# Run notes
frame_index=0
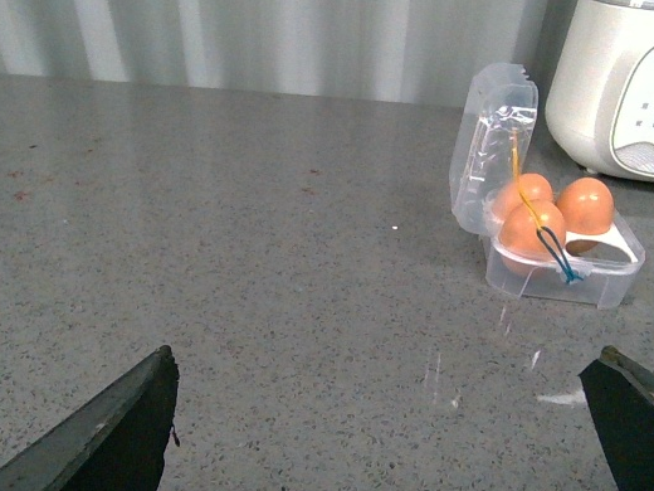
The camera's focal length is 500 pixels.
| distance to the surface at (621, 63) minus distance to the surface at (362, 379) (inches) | 7.4 |
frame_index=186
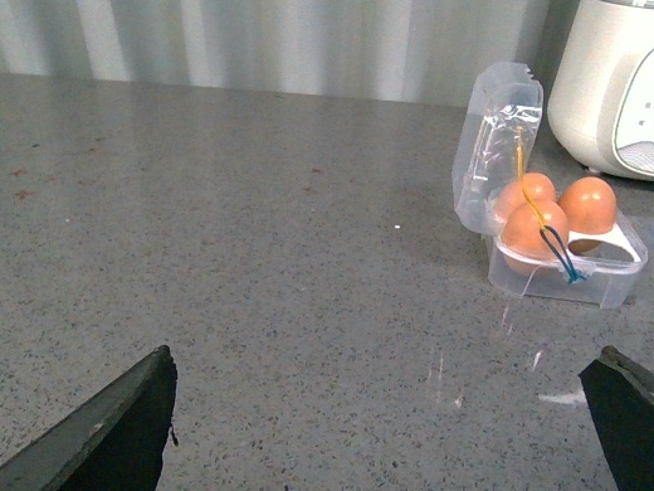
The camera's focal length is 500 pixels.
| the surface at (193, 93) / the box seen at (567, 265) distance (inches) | 23.5 |
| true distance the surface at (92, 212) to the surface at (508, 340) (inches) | 13.4 |
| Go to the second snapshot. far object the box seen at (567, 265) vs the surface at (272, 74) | surface at (272, 74) |
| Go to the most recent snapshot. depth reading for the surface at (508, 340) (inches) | 11.9 |
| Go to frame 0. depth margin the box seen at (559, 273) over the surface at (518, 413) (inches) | 2.5 |
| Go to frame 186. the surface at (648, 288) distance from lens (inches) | 14.0 |
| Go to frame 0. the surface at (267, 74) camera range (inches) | 29.8 |
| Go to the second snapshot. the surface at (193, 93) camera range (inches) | 29.2 |
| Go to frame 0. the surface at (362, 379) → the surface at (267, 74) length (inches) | 23.4 |
